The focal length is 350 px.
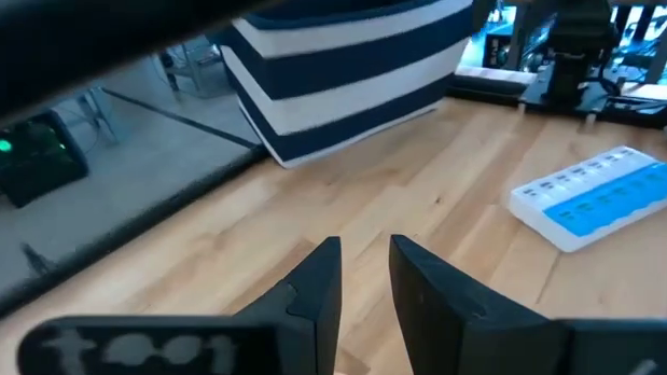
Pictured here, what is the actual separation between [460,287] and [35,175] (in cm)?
312.2

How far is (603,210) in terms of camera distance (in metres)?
0.37

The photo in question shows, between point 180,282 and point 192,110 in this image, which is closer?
point 180,282

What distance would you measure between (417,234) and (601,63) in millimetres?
441

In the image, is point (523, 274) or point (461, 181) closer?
point (523, 274)

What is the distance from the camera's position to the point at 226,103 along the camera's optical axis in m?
3.46

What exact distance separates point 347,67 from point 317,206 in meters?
0.19

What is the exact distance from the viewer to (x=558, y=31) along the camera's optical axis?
1.788ft

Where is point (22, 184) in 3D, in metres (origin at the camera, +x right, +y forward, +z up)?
(-2.105, 2.352, 0.017)

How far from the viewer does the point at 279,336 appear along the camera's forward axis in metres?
0.04

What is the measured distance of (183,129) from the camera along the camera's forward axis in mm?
3083

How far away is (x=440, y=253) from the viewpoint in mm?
391

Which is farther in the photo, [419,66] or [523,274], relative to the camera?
[419,66]

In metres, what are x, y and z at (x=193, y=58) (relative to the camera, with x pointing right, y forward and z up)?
(-1.478, 3.690, 1.358)

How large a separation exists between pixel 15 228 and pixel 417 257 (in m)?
2.88

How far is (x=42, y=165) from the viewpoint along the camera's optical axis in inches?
95.04

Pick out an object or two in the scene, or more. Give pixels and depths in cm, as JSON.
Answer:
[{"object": "organiser", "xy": [593, 196], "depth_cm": 38.4}, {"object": "bin", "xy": [345, 68], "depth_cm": 42.0}]

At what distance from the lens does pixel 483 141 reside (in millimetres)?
576
